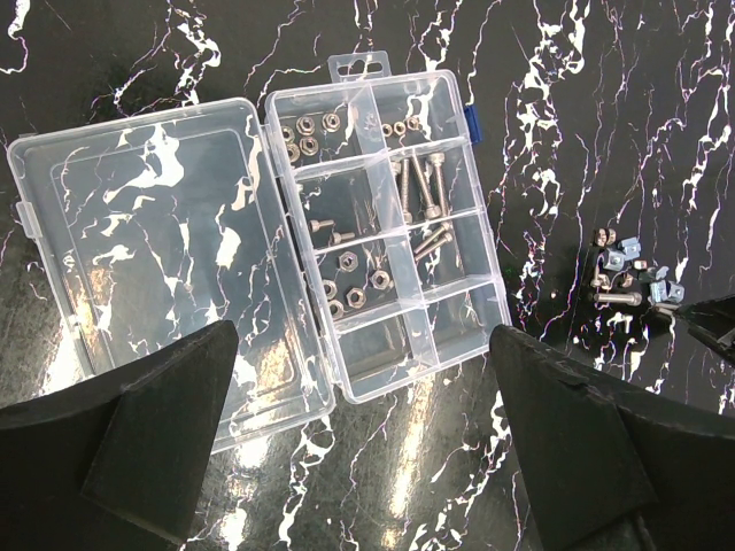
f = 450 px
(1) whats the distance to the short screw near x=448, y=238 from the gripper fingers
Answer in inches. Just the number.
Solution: 8.4
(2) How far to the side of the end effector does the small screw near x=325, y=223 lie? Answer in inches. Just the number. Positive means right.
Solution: -1.1
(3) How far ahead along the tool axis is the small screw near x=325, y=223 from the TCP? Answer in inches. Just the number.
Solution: 5.9
